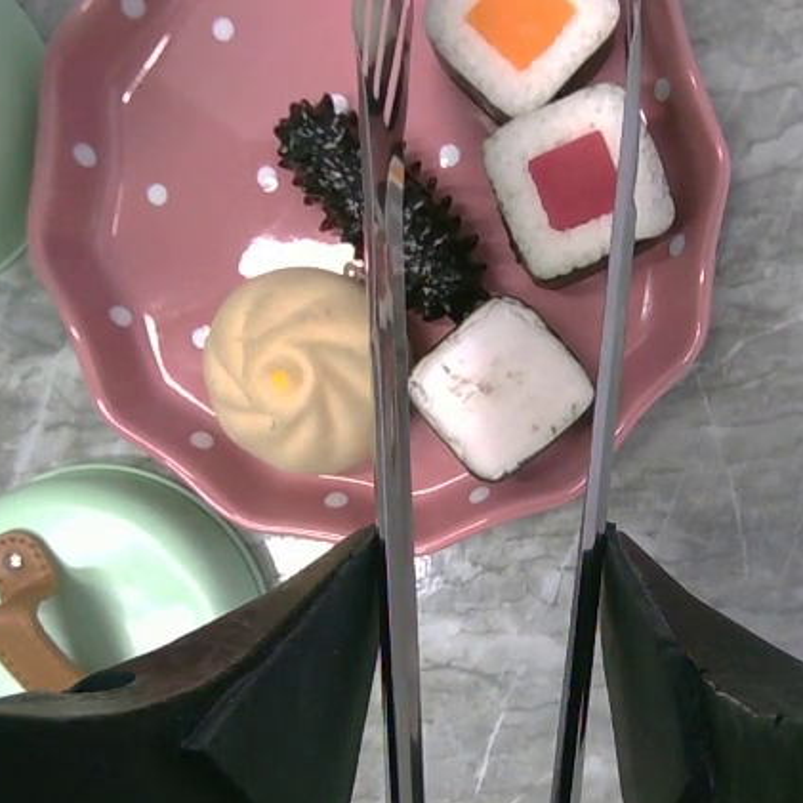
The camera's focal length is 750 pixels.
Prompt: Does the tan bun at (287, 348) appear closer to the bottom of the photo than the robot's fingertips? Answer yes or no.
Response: No.

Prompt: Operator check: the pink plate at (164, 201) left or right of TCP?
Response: Left.

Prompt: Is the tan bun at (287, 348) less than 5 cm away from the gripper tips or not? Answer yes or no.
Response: No.

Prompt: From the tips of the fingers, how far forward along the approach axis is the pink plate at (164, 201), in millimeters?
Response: 120 mm.

